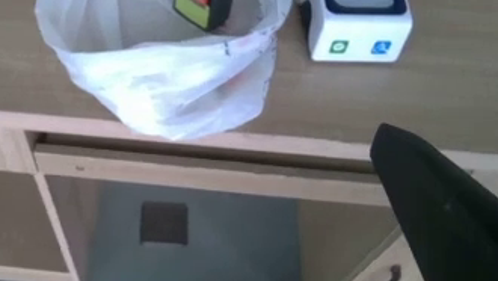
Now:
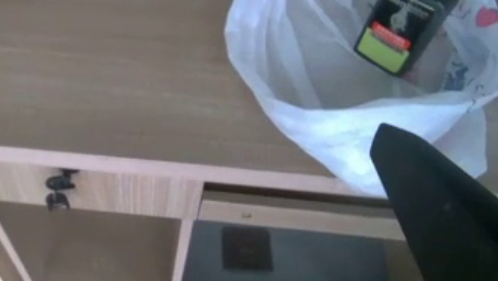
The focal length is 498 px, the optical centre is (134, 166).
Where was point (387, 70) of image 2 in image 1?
[199, 26]
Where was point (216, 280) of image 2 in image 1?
[133, 253]
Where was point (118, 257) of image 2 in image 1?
[29, 228]
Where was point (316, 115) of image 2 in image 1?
[83, 58]
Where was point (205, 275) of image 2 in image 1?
[122, 247]
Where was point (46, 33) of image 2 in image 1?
out of view
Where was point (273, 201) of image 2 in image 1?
[102, 152]
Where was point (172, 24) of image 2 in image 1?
out of view
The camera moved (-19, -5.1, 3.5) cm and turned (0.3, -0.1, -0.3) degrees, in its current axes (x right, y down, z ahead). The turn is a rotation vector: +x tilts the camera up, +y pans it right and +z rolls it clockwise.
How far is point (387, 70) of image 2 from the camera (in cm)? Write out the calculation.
In image 1: (199, 26)
Lens distortion: small
Corrected for the turn = (199, 26) rotated by (-0.3, 0.1, 0.3) degrees = (201, 29)
Disparity in x = 201 - 387 = -186 px
Pixels from centre = 201 - 134 = 67 px
Depth = (focal length · move right - pixels from centre · move ahead) / disparity = (498 · (-19) - 67 · 3.5) / (-186) = (-9462 - 234.5) / (-186) = -9696.5 / (-186) = 52.1 cm
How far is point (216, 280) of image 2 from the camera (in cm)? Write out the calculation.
In image 1: (133, 253)
Lens distortion: small
Corrected for the turn = (133, 253) rotated by (-0.3, 0.1, 0.3) degrees = (133, 256)
Disparity in x = 133 - 216 = -83 px
Pixels from centre = 133 - 134 = -1 px
Depth = (focal length · move right - pixels from centre · move ahead) / disparity = (498 · (-19) - (-1) · 3.5) / (-83) = (-9462 - (-3.5)) / (-83) = -9458.5 / (-83) = 114.0 cm
